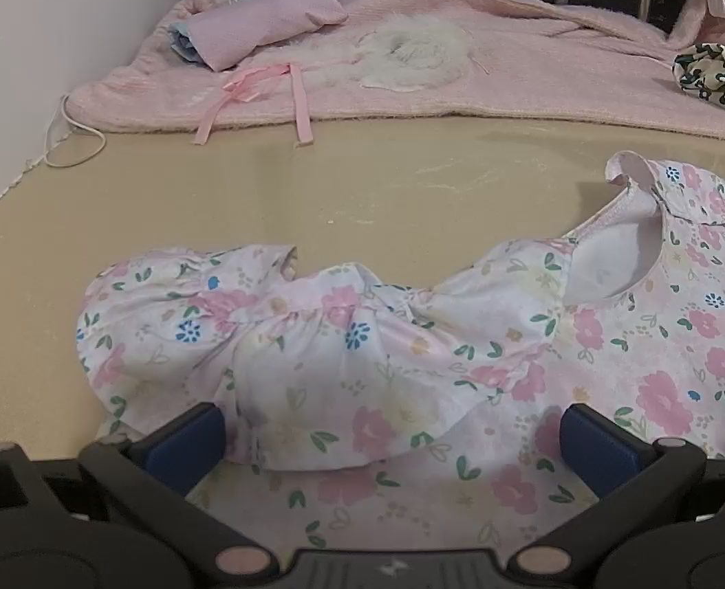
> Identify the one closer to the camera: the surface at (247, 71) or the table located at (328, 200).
the table located at (328, 200)
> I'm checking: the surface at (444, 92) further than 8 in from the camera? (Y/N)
Y
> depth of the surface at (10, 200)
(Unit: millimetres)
~286 mm
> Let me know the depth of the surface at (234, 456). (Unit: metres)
~0.131 m
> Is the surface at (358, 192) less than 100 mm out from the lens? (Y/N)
N
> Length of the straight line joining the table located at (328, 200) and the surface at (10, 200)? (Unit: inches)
~8.9 in
